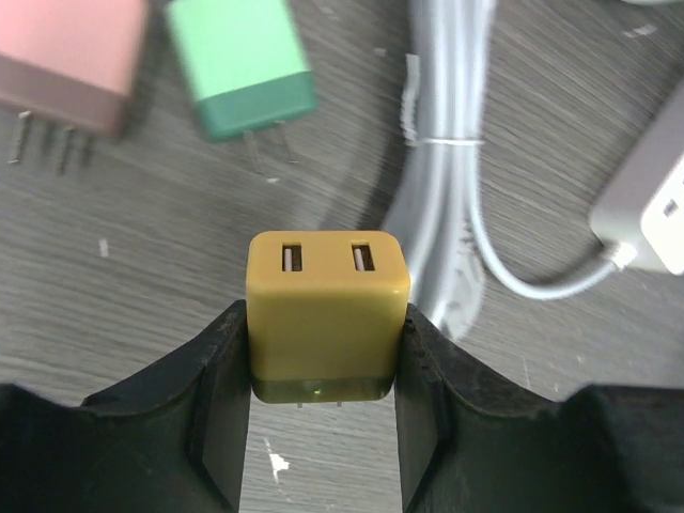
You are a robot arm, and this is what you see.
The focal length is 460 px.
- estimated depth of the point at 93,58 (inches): 5.3
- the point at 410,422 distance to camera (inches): 4.1
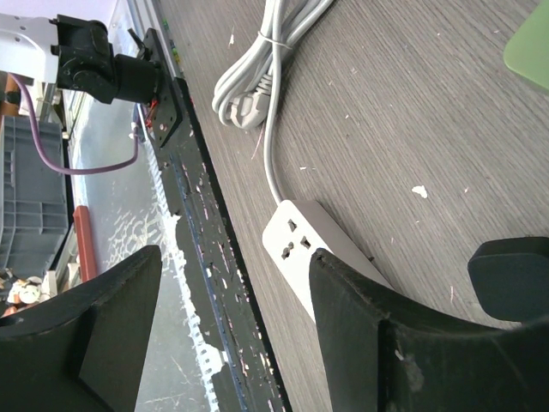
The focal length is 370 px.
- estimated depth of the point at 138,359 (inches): 4.6
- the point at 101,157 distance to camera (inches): 30.2
